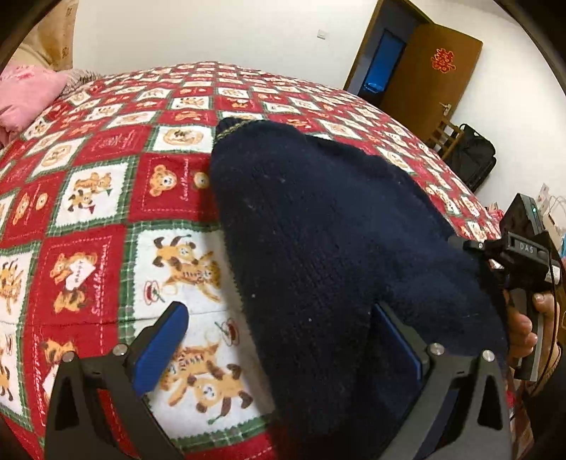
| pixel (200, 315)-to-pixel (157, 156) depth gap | 7.6 centimetres |
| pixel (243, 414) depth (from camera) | 8.9 centimetres |
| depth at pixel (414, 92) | 171.1 centimetres |
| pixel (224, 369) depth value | 10.5 centimetres |
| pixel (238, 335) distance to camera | 12.2 centimetres |
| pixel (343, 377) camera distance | 8.4 centimetres |
